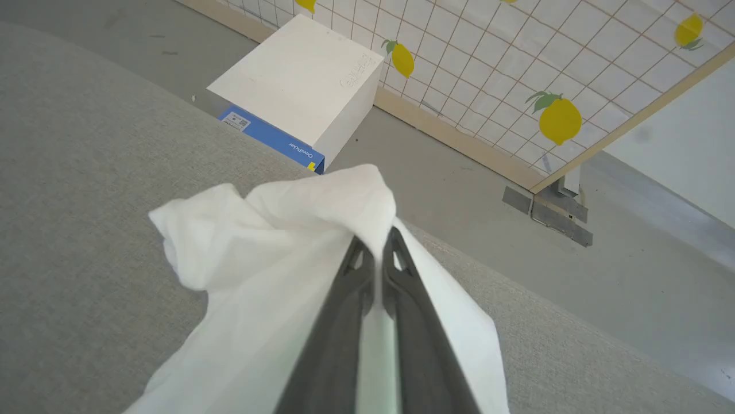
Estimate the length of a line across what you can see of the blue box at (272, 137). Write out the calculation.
Real size ~ 20.2 cm
Edge pixels: (225, 111), (323, 165)
Apparent size = sqrt((323 - 225)**2 + (165 - 111)**2) = 112 px
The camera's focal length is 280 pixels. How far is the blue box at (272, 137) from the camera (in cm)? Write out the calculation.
Depth = focal length * real size / apparent size = 280 * 20.2 / 112 = 50.5 cm
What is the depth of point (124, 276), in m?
0.16
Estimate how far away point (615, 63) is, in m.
0.43
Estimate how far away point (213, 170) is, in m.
0.21
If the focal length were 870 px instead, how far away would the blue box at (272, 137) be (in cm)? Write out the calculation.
Depth = focal length * real size / apparent size = 870 * 20.2 / 112 = 156.9 cm
